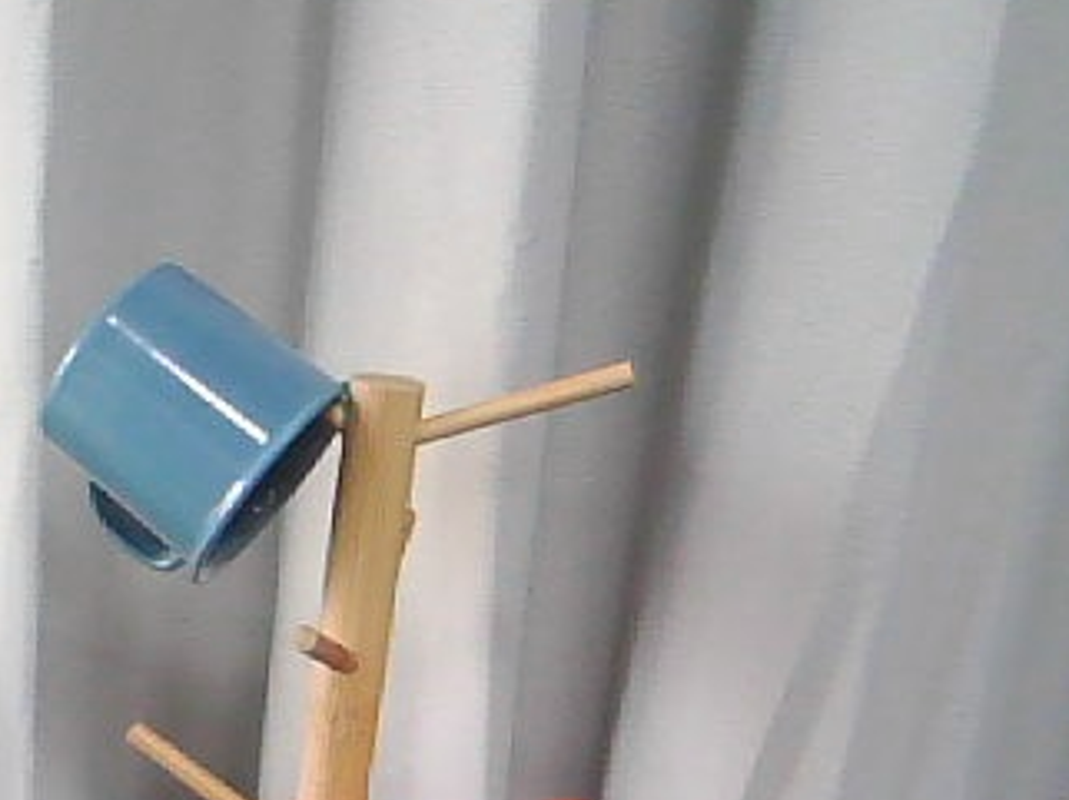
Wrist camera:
How wide does the hand have to open to take the blue mug?

Approximately 0.073 metres.

Using depth, how far is the wooden mug tree at column 386, row 423 from the blue mug at column 187, row 409?

0.056 metres

